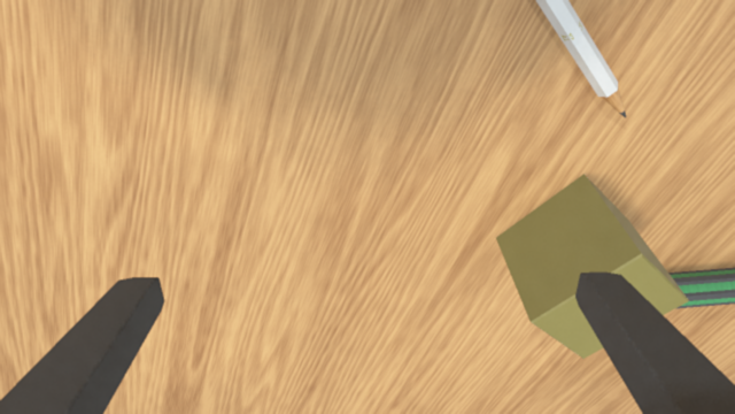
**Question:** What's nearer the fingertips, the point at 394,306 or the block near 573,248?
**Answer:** Nearer: the block near 573,248

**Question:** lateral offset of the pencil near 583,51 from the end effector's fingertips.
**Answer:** My estimate is 0.07 m to the right.

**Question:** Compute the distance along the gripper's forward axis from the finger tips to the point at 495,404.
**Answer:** That'd be 0.13 m.

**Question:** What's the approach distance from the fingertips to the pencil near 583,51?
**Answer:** 0.08 m forward.

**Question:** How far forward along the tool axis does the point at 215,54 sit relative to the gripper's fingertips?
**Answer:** 0.08 m in the pointing direction.

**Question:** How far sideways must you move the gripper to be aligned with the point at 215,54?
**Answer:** 0.05 m to the left, approximately.

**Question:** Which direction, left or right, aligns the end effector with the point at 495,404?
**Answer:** From what I can see, right.

